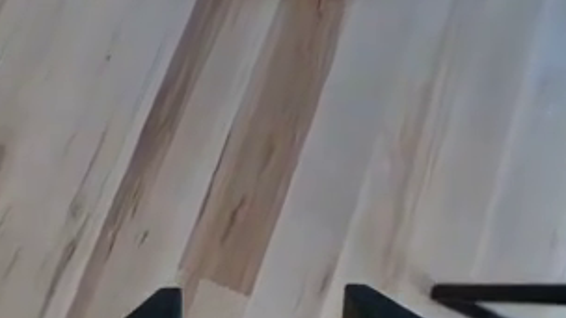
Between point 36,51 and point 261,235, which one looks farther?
point 261,235

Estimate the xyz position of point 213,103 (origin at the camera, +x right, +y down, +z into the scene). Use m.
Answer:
(-0.039, -0.030, 0.332)

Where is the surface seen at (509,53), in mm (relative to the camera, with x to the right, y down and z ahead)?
(149, -70, 431)

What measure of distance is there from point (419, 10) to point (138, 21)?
183 mm

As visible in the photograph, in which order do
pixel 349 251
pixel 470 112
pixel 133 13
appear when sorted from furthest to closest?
pixel 470 112 → pixel 349 251 → pixel 133 13

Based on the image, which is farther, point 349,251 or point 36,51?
point 349,251

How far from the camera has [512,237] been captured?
40.9 cm

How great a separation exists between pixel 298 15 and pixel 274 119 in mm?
65

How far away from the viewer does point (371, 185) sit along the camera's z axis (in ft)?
1.21

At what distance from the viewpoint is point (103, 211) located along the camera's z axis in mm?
297

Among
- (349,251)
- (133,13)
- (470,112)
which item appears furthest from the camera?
(470,112)

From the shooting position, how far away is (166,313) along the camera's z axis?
0.289 feet

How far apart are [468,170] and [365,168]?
0.249ft

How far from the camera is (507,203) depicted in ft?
1.35

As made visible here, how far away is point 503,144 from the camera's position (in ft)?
1.37

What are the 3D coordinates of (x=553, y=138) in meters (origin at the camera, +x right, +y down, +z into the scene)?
(0.182, -0.013, 0.437)

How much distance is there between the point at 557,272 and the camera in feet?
1.38

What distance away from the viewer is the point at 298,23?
0.36 metres

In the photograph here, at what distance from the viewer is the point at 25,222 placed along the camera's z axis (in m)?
0.28

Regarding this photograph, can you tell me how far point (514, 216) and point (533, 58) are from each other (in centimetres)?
11.1

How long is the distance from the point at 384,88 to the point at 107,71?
0.553 feet

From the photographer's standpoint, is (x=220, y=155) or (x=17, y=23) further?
(x=220, y=155)

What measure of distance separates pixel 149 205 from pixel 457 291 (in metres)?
0.18
